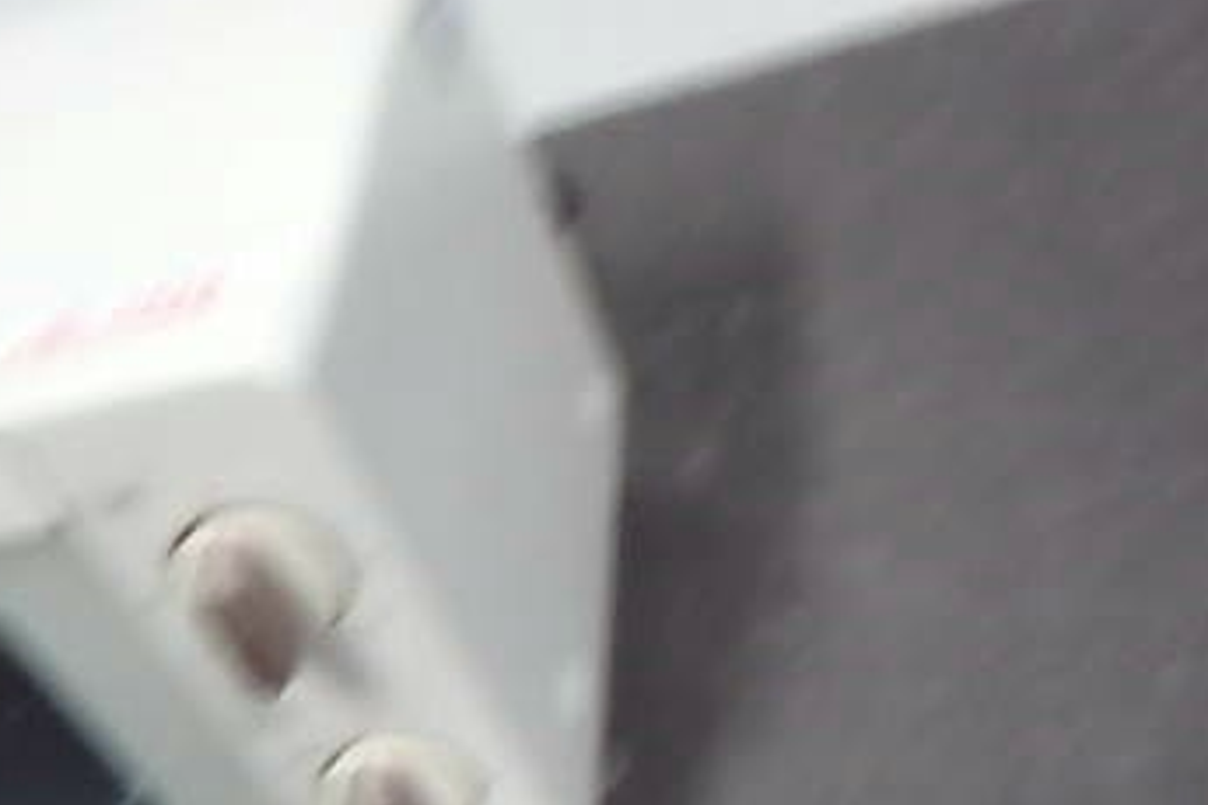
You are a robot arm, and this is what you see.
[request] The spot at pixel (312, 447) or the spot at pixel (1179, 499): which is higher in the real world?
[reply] The spot at pixel (312, 447) is higher.
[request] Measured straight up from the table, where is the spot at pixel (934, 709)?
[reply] It's 0.0 centimeters up.
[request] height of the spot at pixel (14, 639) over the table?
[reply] Its height is 14.5 centimeters.
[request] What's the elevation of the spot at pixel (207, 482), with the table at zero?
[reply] Its height is 18.1 centimeters.
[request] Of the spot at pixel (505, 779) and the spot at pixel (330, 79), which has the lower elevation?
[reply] It's the spot at pixel (505, 779).
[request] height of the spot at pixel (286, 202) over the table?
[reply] Its height is 20.5 centimeters.
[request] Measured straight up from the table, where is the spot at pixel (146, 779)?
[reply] Its height is 9.2 centimeters.
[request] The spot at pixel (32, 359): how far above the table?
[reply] It's 20.5 centimeters up.
